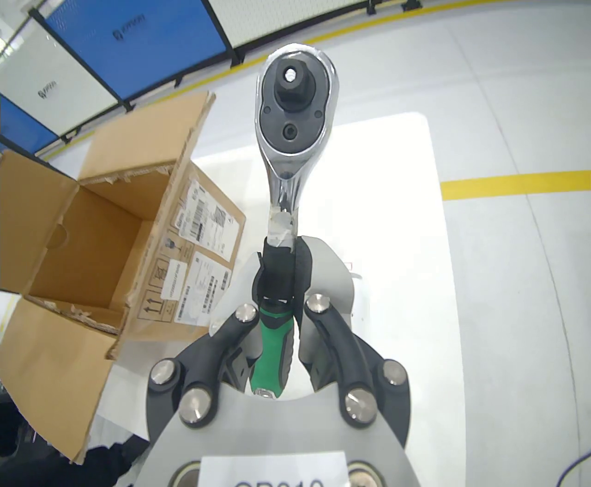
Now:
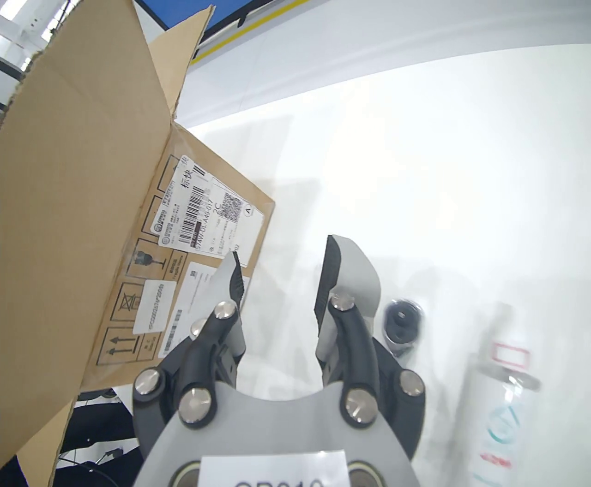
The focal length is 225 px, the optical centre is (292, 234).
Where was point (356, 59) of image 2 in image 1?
hidden
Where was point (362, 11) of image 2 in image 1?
hidden
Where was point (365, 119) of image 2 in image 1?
hidden
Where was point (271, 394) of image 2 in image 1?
hidden
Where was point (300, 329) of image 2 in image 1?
hidden
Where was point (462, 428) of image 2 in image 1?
hidden
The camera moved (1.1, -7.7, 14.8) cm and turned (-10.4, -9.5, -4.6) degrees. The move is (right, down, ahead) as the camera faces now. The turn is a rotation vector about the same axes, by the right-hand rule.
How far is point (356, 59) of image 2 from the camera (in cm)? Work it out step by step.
In image 1: hidden, so can't triangulate
Depth by eye ~ 118.0 cm
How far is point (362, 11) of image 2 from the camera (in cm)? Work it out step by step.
In image 1: hidden, so can't triangulate
Depth by eye ~ 127.9 cm
